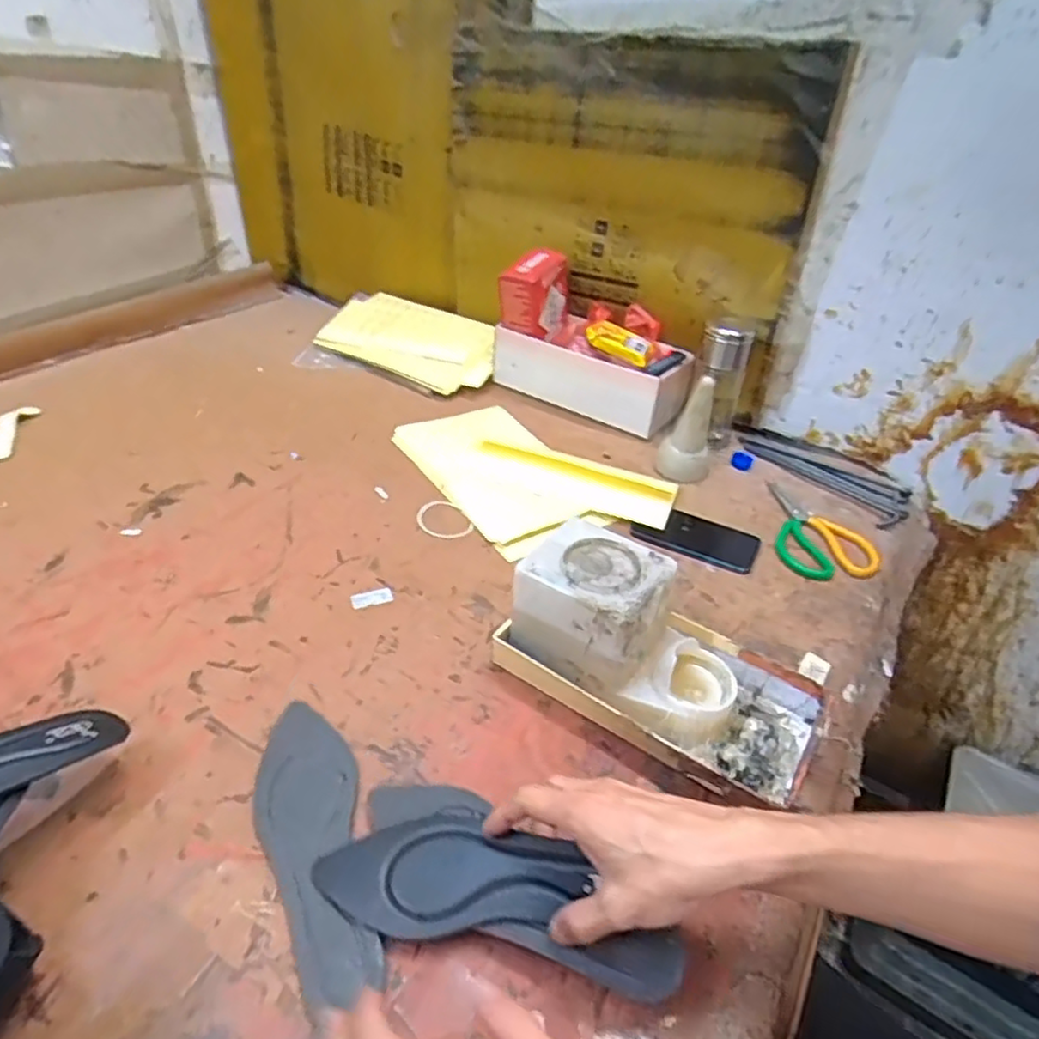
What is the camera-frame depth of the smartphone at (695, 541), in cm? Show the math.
Edges: (633, 523), (754, 563)
Physical span parallel to the image plane: about 15.3 cm
Apparent span = sqrt((754 - 633)^2 + (563 - 523)^2) = 127 px
Focal length: about 670 px
Depth = focal length * physical span / apparent span = 670 * 15.3 / 127 = 80.7 cm
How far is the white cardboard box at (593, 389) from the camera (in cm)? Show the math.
Edges: (493, 370), (685, 399)
Physical span parallel to the image plane: about 29.7 cm
Apparent span = sqrt((685 - 493)^2 + (399 - 370)^2) = 194 px
Depth = focal length * physical span / apparent span = 670 * 29.7 / 194 = 102.6 cm
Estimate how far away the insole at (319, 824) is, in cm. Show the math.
Edges: (295, 700), (337, 1009)
Physical span parallel to the image plane: about 22.7 cm
Apparent span = sqrt((337 - 295)^2 + (1009 - 700)^2) = 312 px
Depth = focal length * physical span / apparent span = 670 * 22.7 / 312 = 48.7 cm
